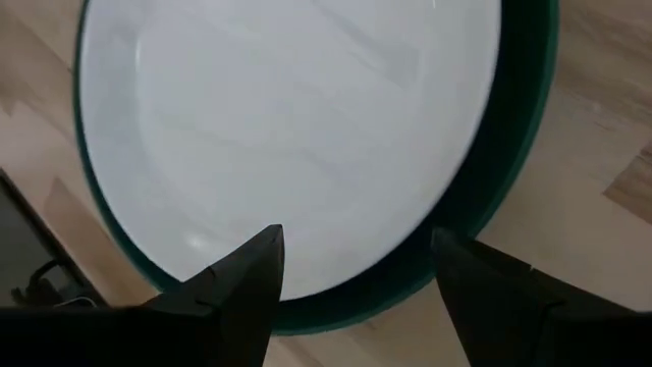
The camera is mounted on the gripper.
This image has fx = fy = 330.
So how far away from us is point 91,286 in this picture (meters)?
0.275 meters
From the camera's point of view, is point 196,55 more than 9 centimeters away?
Yes
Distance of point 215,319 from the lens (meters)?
0.056 meters
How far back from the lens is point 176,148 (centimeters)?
20.7 centimeters
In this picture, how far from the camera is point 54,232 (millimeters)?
296 millimeters
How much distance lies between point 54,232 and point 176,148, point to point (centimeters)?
19.0 centimeters
